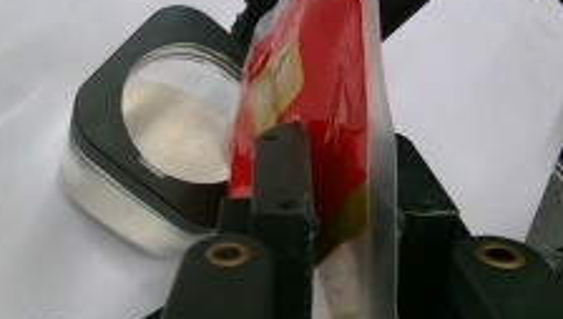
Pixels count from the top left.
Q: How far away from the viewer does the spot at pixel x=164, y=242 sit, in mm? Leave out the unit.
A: 232
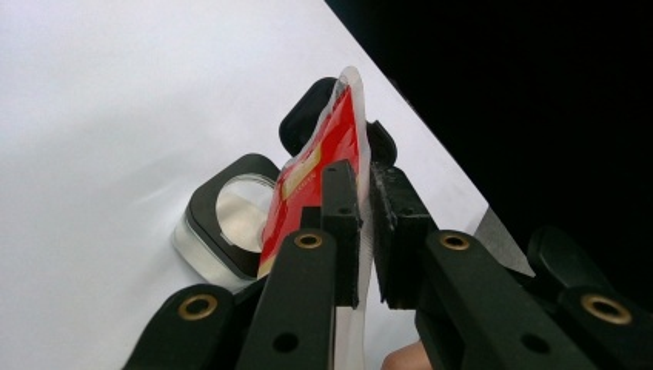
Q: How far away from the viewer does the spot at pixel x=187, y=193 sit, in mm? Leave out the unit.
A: 292
